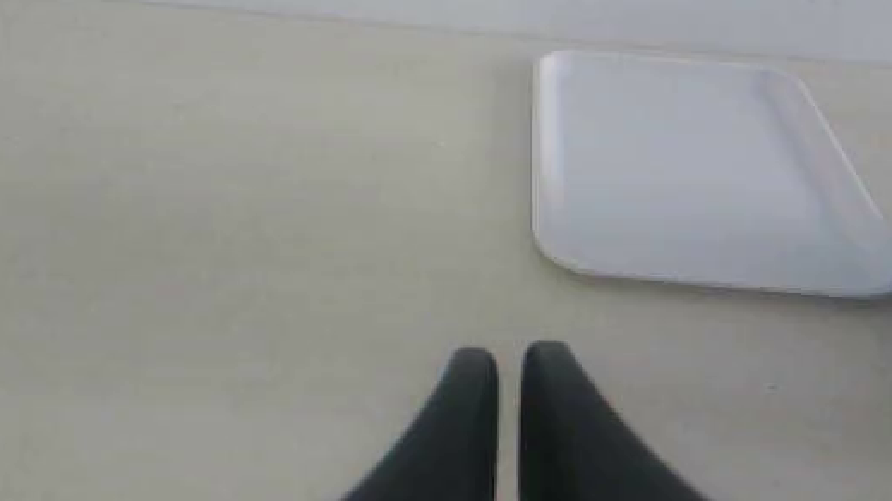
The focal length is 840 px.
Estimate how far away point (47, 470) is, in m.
0.312
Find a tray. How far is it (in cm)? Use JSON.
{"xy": [693, 174], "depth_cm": 51.6}
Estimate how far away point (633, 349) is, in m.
0.387
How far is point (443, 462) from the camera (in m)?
0.083
